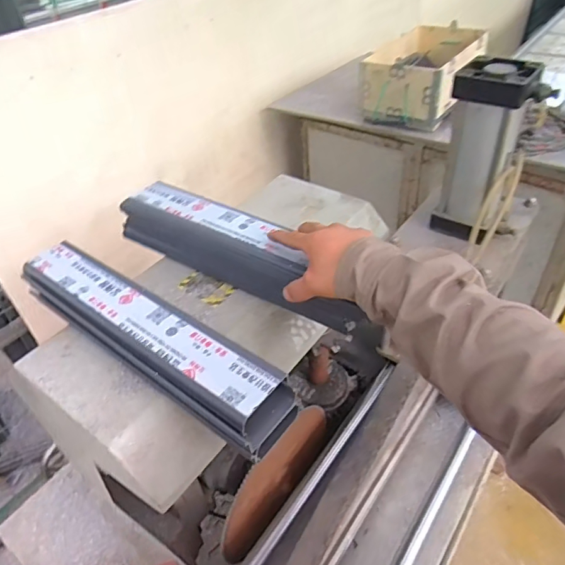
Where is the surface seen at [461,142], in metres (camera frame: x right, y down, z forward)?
(0.272, -0.212, 0.708)

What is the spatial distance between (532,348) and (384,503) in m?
0.577

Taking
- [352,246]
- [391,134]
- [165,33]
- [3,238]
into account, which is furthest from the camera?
[391,134]

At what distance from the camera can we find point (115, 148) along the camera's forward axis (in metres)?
1.361

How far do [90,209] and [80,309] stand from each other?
839 millimetres

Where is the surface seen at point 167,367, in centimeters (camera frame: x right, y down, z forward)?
(-12.6, 9.2, 50.8)

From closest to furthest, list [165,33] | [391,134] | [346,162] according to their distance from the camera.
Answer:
[165,33], [391,134], [346,162]

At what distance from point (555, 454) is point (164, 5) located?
145.0 centimetres

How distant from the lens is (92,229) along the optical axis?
4.445 feet

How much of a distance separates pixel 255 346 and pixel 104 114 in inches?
39.38

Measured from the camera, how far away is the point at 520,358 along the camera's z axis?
36.0 centimetres

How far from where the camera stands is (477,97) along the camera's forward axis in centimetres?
65.2

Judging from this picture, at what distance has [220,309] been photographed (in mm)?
649

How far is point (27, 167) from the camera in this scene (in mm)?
1175

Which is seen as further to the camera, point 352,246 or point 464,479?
point 464,479

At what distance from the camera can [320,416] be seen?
34.81 inches

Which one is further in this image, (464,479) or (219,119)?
(219,119)

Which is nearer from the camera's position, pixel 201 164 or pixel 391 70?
pixel 391 70

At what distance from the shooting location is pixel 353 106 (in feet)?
5.011

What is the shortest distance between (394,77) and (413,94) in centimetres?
7.6

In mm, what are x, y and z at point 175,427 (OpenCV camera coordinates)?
(-125, 169, 543)

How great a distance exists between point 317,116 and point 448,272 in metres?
1.375

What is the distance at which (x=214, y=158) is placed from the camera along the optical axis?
5.409 feet
